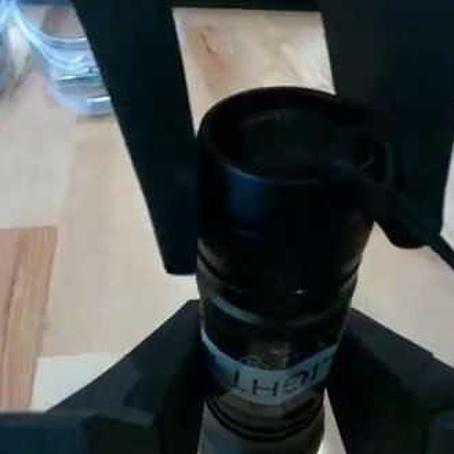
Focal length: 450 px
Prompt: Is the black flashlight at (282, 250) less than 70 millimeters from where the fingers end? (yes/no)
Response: Yes

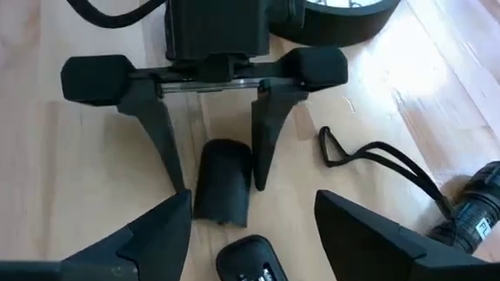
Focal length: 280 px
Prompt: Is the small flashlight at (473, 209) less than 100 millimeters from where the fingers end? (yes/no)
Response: No

